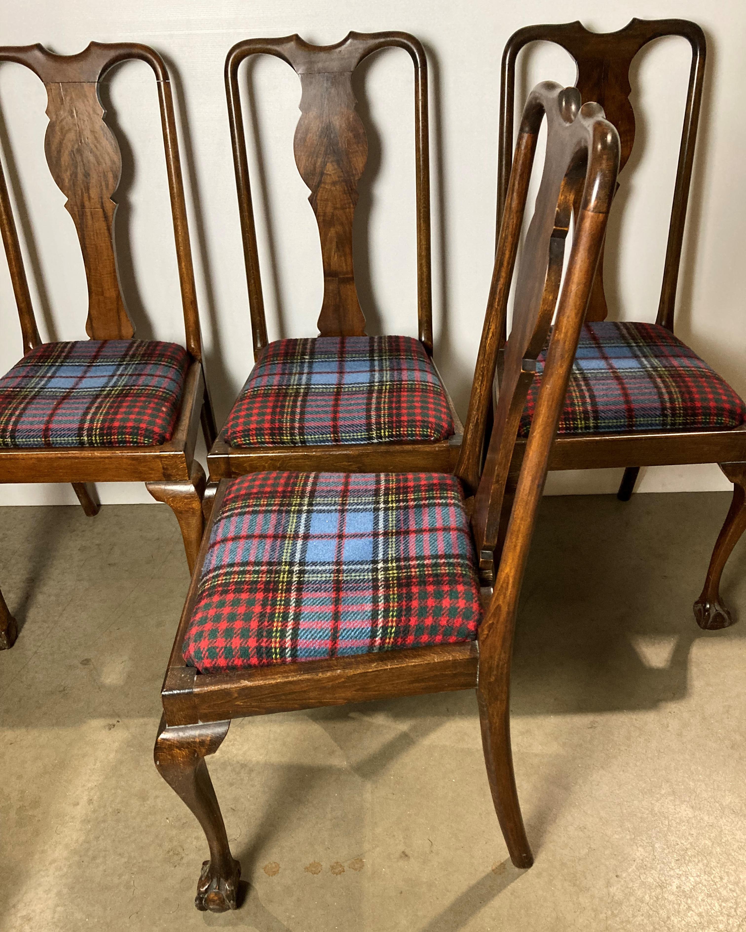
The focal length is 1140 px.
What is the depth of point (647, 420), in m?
1.977
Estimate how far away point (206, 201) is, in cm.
232.1
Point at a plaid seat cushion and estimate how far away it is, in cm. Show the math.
Location: (333, 570)
Edges: (196, 598), (470, 545)
Apparent span = sqrt((470 - 196)^2 + (598 - 545)^2) = 279 px
Physical span: about 39.0 cm
Distance from the camera = focal length * physical span / apparent span = 1140 * 39.0 / 279 = 159.4 cm
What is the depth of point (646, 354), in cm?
212.8
